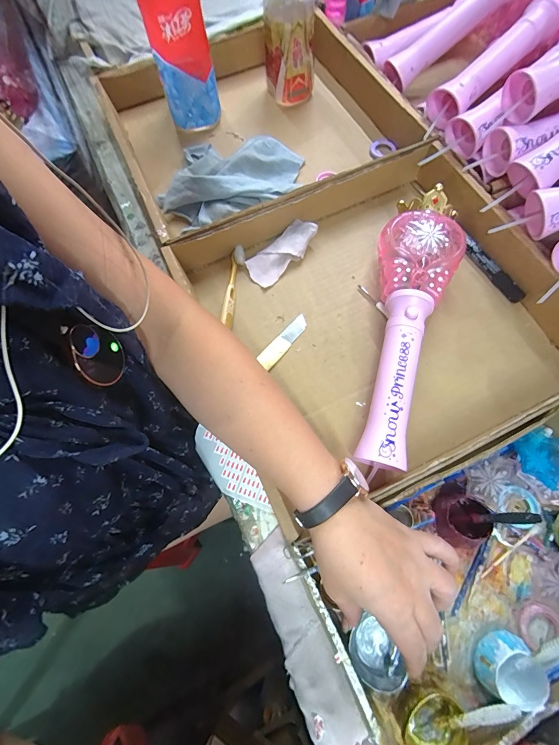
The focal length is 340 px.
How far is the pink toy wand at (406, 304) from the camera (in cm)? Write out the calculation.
Edges: (444, 192), (367, 480)
True span ≈ 31.6 cm
Span in pixels = √((444 - 367)² + (480 - 192)²) = 298 px
Depth = focal length · true span / span in pixels = 340 · 31.6 / 298 = 36.1 cm
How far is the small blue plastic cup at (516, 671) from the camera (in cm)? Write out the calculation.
Edges: (480, 638), (542, 709)
True span ≈ 7.4 cm
Span in pixels = √((542 - 480)² + (709 - 638)²) = 94 px
Depth = focal length · true span / span in pixels = 340 · 7.4 / 94 = 26.8 cm
